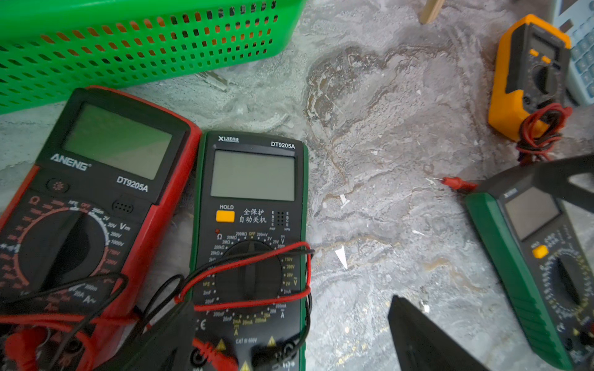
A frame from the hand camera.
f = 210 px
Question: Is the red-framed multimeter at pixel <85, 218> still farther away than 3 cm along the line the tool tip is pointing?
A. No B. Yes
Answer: B

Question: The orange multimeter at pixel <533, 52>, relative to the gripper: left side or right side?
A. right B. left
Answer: A

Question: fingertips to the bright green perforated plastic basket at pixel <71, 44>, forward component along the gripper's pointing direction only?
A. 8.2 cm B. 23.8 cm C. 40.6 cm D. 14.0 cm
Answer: A

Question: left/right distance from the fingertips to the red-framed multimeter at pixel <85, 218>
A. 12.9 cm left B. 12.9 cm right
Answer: A

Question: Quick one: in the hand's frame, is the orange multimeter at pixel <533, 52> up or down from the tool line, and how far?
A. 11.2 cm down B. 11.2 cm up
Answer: B

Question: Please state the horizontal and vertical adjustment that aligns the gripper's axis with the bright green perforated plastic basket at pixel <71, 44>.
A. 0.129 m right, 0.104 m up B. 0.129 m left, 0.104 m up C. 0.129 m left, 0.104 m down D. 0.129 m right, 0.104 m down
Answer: B

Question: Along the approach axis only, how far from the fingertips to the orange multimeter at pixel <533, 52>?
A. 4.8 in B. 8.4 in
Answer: B

